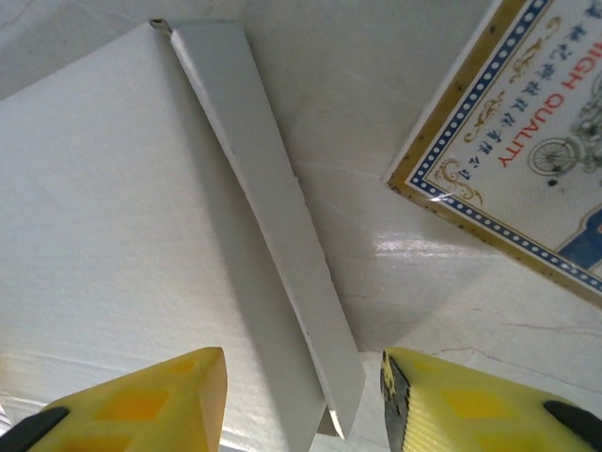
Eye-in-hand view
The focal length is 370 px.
how far to strafe and how far to raise or lower to aim at the printed packet seen at 527,141
I need it in cm. Answer in JSON. Use signs: + is right and up. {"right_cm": 4.2, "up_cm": 5.7}
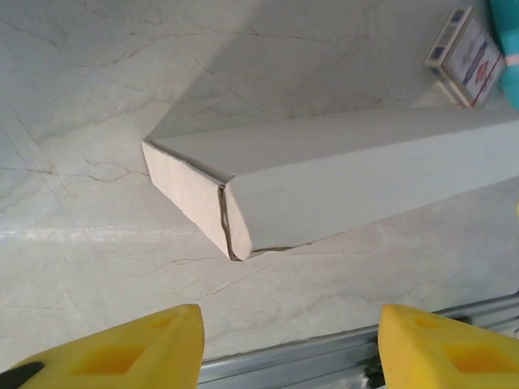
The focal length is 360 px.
how far to strafe and how far to raise or lower to aim at the teal cylinder seen at 515,30
I need it in cm. Answer in JSON. Count right and up as positive. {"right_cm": 21.3, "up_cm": 5.8}
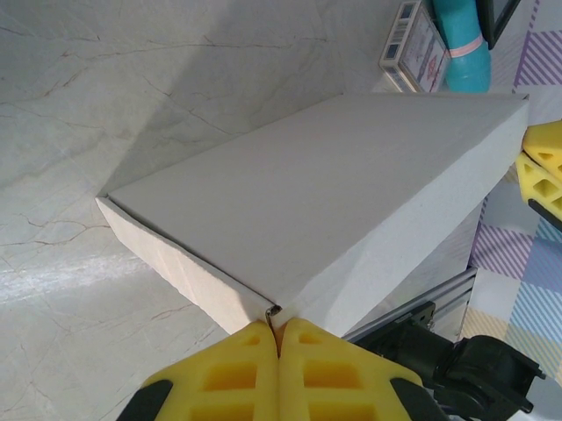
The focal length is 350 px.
how far to strafe and how far to raise or lower to aim at the paper box seen at 334,194
I need it in cm. Answer in JSON. Count right and up as positive. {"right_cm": 2.1, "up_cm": 2.2}
